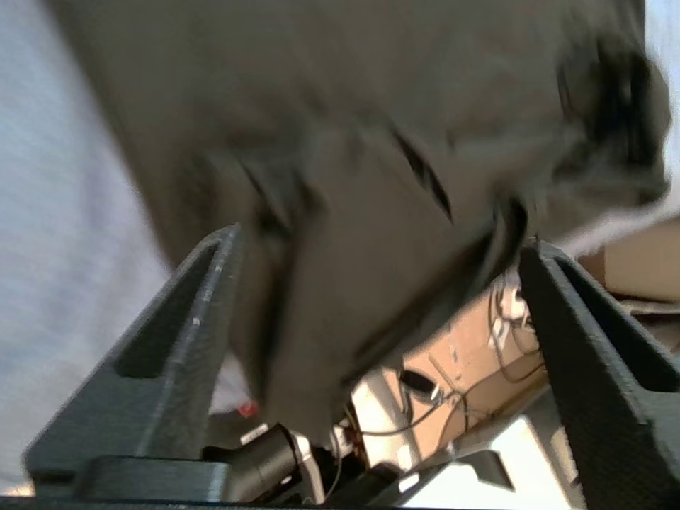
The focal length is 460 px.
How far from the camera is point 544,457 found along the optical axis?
1.550 ft

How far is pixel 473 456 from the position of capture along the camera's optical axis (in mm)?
437

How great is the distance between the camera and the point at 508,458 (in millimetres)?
449

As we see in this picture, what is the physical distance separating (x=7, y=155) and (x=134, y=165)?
1.83 inches

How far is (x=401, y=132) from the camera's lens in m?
0.271

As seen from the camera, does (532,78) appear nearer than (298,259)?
No

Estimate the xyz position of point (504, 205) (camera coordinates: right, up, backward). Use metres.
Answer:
(0.120, 0.037, -0.335)

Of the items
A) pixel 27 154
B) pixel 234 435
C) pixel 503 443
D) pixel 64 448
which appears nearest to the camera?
pixel 64 448

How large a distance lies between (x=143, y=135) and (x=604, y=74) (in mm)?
392

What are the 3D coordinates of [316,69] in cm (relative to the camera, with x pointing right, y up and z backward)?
(-1.3, 10.3, -25.5)

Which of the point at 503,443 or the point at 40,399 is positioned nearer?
the point at 40,399

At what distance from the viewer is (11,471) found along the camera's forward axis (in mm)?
211

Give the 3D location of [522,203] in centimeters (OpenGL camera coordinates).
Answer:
(13.3, 3.8, -33.6)

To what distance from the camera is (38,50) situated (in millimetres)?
183

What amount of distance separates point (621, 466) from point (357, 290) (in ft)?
0.651

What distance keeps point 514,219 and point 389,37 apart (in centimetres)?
15.6

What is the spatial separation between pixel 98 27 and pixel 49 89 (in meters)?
0.034

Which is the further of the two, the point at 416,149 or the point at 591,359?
the point at 416,149

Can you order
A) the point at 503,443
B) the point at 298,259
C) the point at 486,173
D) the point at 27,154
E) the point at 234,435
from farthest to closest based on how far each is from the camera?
the point at 234,435 > the point at 503,443 > the point at 486,173 > the point at 298,259 > the point at 27,154

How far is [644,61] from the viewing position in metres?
0.406

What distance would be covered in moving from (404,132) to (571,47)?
0.710 ft

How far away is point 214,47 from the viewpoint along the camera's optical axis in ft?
0.732

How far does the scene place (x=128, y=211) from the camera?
208mm
